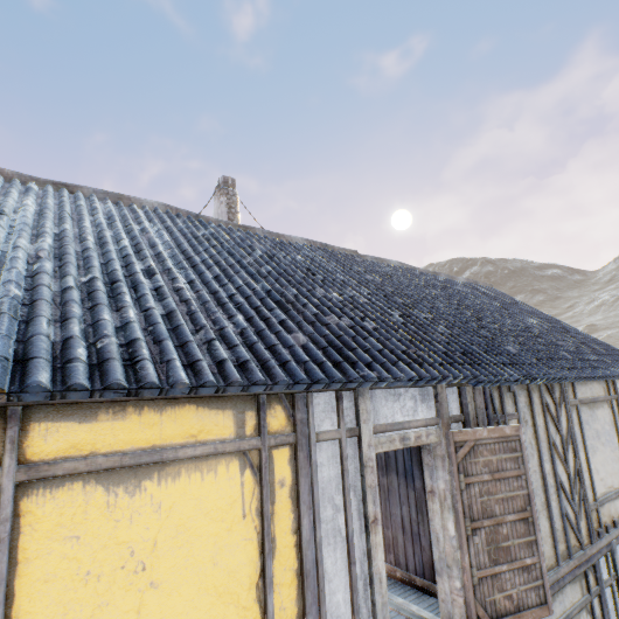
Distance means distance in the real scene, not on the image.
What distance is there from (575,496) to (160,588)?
6810 millimetres

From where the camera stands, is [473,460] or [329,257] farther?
[329,257]

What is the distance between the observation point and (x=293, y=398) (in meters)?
3.46

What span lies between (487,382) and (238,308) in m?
2.96

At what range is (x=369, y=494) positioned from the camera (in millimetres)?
3713

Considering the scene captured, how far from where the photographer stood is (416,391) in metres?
4.59

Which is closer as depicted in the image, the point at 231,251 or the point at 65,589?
the point at 65,589

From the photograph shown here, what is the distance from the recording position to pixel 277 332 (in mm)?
3410

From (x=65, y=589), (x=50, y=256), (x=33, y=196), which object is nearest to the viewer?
(x=65, y=589)

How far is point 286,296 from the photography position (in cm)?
439

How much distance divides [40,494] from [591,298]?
98467mm

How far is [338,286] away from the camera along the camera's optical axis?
5655 mm

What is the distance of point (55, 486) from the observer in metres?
2.24

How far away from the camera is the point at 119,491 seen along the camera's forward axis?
2451 millimetres

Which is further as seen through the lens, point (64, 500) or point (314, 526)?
point (314, 526)

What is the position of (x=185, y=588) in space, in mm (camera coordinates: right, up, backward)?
(-898, -2009, -2569)

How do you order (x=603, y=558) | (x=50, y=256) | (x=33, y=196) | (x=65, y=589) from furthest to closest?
1. (x=603, y=558)
2. (x=33, y=196)
3. (x=50, y=256)
4. (x=65, y=589)

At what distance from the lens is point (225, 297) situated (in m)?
3.80

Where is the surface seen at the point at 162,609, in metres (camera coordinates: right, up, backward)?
(-1.02, -2.08, -2.45)

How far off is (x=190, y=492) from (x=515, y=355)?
191 inches

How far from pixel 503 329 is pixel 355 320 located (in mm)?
3907

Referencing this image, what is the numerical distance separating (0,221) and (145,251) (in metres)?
1.31

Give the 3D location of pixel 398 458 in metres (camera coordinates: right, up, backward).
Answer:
(1.39, -2.35, -5.91)
